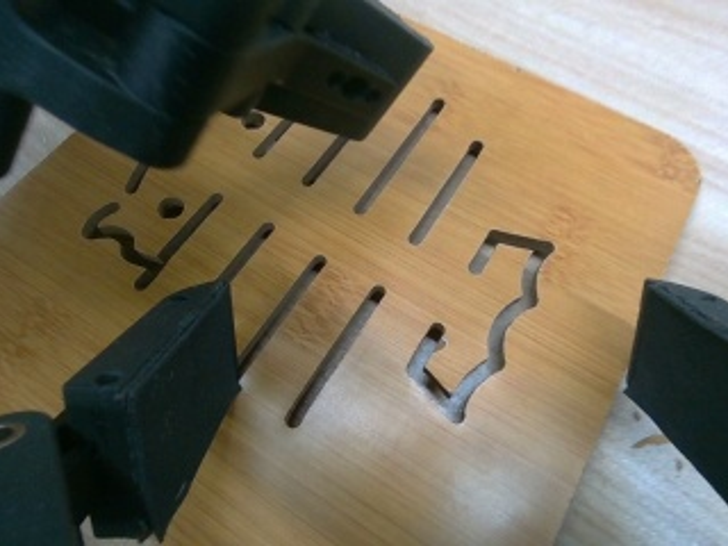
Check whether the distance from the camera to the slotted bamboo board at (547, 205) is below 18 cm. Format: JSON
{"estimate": true}
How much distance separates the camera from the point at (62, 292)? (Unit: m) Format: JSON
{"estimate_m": 0.119}
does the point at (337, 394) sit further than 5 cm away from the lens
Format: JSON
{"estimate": true}
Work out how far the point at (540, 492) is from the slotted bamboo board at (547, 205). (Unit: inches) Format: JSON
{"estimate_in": 2.6}
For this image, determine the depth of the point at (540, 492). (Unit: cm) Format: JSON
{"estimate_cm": 9.9}
